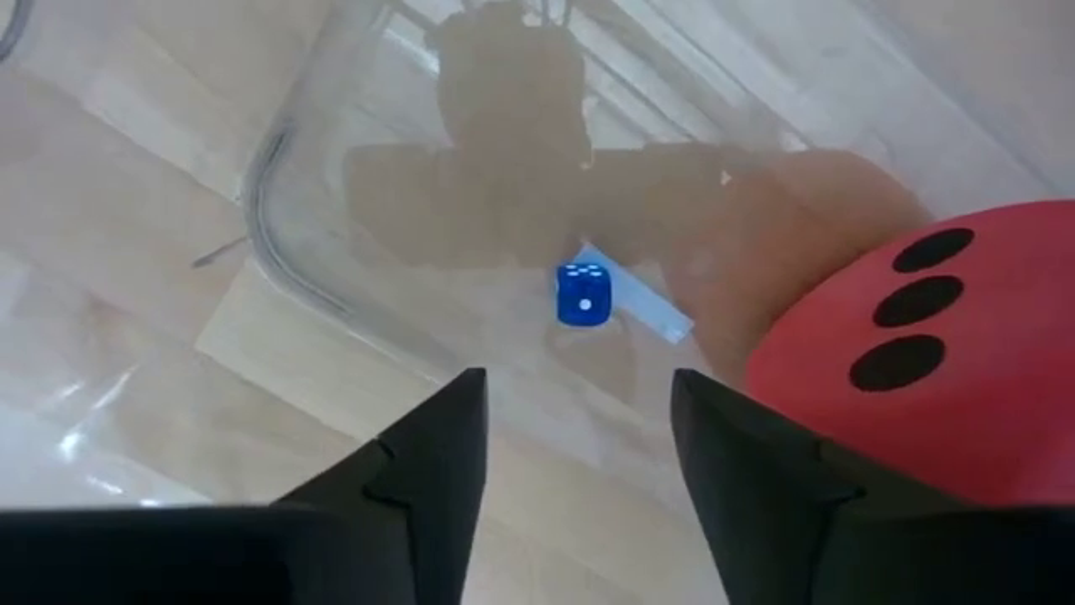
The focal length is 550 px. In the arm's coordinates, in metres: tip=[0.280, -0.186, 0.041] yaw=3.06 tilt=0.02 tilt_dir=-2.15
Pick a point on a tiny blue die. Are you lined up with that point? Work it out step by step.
Tiny blue die: at (585, 294)
Spot straight below the gripper: (568, 311)
Error right in the image: about 0.005 m
Error up in the image: about 0.005 m
Image right, in the arm's axes = (cos(yaw), sin(yaw)) = (cos(3.06), sin(3.06)) = (-0.997, 0.082)
Image up, in the arm's axes = (-sin(yaw), cos(yaw)) = (-0.082, -0.997)
Move = error right * image right + error up * image up = 0.005 * (-0.997, 0.082) + 0.005 * (-0.082, -0.997) = (-0.005, -0.005) m
New position = tip + move = (0.280, -0.186) + (-0.005, -0.005) = (0.275, -0.191) m
Length of the move = sqrt((-0.005)^2 + (-0.005)^2) = 0.007 m
Lined up (within 0.02 m)? 0.007 < 0.02, so yes
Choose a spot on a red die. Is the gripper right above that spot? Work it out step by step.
Red die: at (916, 363)
Spot straight below the gripper: (568, 311)
Error right in the image: about 0.060 m
Error up in the image: about 0.010 m (measured in the arm's xy plane; from this camera angle, the point appears below the landing spot)
Image right, in the arm's axes = (cos(yaw), sin(yaw)) = (cos(3.06), sin(3.06)) = (-0.997, 0.082)
Image up, in the arm's axes = (-sin(yaw), cos(yaw)) = (-0.082, -0.997)
Move = error right * image right + error up * image up = 0.060 * (-0.997, 0.082) + 0.010 * (-0.082, -0.997) = (-0.061, -0.005) m
New position = tip + move = (0.280, -0.186) + (-0.061, -0.005) = (0.219, -0.191) m
Length of the move = sqrt((-0.061)^2 + (-0.005)^2) = 0.061 m
Lined up (within 0.02 m)? 0.061 >= 0.02, so no
